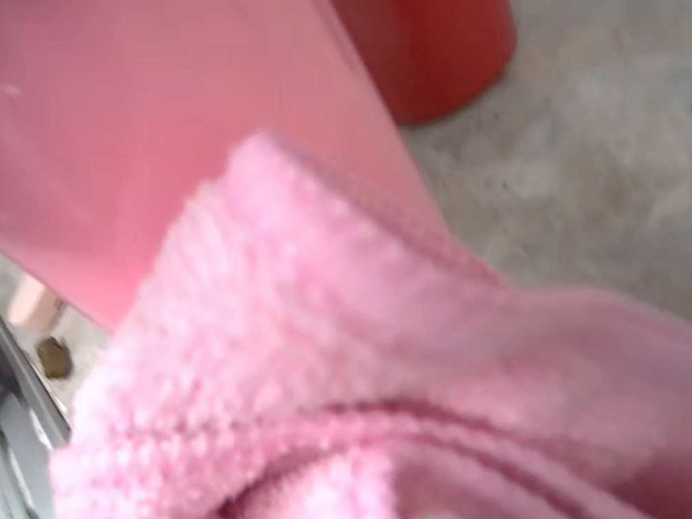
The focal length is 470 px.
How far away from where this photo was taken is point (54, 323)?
0.313 m

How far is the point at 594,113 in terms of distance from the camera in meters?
0.213

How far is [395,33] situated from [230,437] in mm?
197

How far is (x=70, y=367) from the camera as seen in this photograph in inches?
10.95

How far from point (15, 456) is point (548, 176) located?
13.10 inches

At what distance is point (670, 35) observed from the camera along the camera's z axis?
21.7 cm

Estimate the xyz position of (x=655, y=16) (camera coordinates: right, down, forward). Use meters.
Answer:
(0.106, -0.081, 0.223)

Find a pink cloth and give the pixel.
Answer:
(389, 442)

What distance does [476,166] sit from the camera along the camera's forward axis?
0.730 feet

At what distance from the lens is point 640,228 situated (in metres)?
0.187

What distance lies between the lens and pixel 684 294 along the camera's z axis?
0.566ft

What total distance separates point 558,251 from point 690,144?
48 mm

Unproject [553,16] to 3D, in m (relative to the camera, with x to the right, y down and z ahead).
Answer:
(0.081, -0.094, 0.243)

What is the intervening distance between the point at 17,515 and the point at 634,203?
0.336 meters

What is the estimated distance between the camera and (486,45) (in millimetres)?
229
